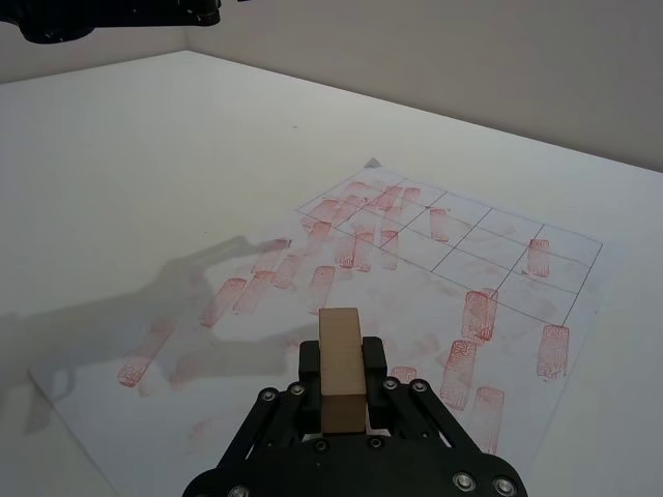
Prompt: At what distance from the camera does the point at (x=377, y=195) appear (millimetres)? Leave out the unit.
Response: 330

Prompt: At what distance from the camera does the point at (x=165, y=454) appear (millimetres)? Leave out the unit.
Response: 168

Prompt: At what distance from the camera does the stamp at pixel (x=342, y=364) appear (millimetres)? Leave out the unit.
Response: 160

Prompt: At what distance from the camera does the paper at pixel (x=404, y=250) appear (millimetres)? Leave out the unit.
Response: 274

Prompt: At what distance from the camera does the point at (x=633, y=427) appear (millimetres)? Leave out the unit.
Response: 177

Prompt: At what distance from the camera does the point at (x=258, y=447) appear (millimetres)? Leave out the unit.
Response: 120

